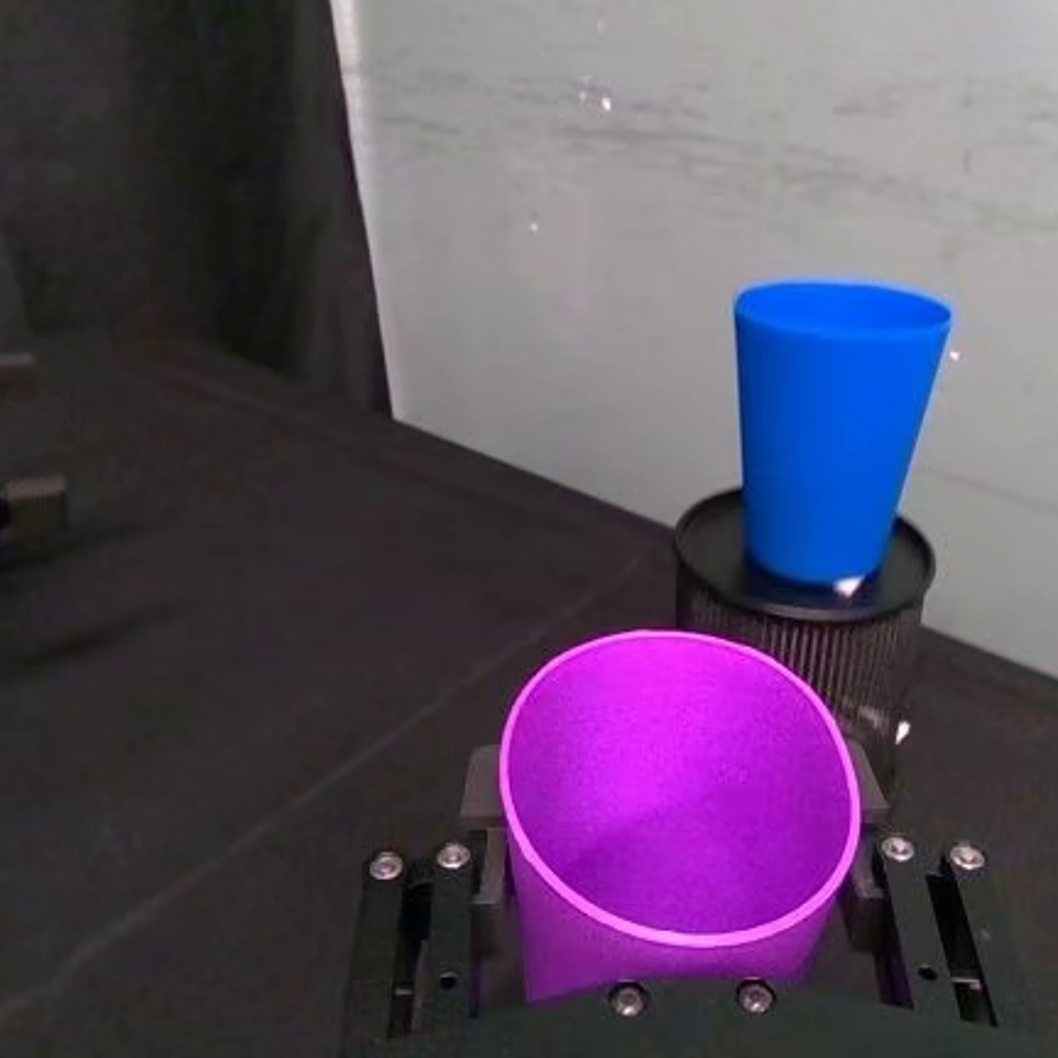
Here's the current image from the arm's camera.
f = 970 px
Estimate the tall blue cup located at (838, 358)'s real width, not how big it looks in the image.
[1] 5.1 centimetres [2] 2.3 centimetres
=> 1
Longest visible extent of the tall blue cup located at (838, 358)?
[1] 9.4 centimetres [2] 5.8 centimetres [3] 3.6 centimetres [4] 15.2 centimetres
=> 1
Which is farther out, the tall blue cup located at (838, 358) or the purple cup located at (677, 775)?
[1] the tall blue cup [2] the purple cup
=> 1
